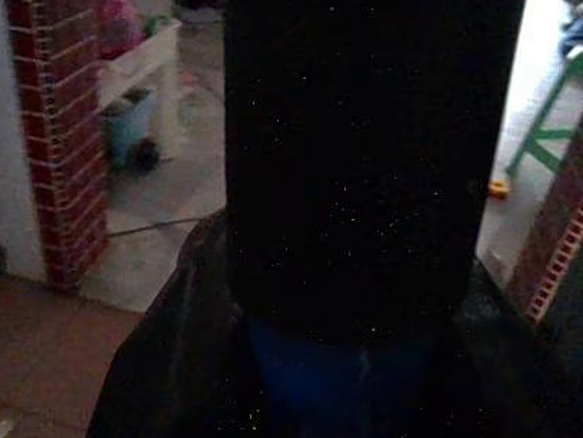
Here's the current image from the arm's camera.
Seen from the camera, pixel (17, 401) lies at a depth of 966 mm.
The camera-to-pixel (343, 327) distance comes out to 61 mm.
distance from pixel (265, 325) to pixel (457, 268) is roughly 21 mm
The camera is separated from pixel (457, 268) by 62 mm.
